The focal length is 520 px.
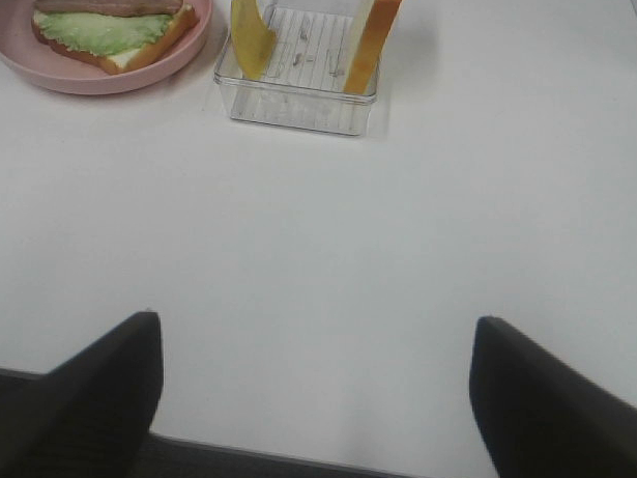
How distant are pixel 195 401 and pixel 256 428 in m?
0.04

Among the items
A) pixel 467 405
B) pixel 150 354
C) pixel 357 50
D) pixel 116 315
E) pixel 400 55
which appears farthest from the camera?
pixel 400 55

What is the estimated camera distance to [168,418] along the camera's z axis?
0.32 metres

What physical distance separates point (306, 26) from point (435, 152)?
7.92 inches

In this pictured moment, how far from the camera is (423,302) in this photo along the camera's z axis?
361 millimetres

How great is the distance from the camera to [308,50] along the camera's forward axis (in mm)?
501

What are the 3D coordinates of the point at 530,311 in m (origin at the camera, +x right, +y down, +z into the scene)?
(0.146, 0.050, 0.361)

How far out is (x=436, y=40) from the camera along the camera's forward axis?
0.51m

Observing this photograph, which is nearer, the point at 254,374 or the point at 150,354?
the point at 150,354

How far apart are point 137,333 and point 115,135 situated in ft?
1.21

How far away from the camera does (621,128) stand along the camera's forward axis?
458 mm

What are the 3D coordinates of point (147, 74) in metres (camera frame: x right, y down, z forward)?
(-0.146, -0.141, 0.440)

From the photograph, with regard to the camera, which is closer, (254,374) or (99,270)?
(254,374)

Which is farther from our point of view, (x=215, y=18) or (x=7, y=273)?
(x=215, y=18)

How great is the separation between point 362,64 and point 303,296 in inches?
7.99

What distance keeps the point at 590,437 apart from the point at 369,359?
0.27 metres

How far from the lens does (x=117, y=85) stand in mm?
436

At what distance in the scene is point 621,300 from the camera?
0.37 meters

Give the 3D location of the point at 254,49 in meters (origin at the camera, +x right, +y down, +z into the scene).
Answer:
(-0.058, -0.172, 0.466)

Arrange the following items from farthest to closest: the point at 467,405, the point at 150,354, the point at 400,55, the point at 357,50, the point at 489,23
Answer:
the point at 489,23, the point at 400,55, the point at 357,50, the point at 467,405, the point at 150,354

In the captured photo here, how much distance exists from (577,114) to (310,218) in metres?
0.27

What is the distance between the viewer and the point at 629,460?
0.07 meters

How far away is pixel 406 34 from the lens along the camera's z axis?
0.52 m
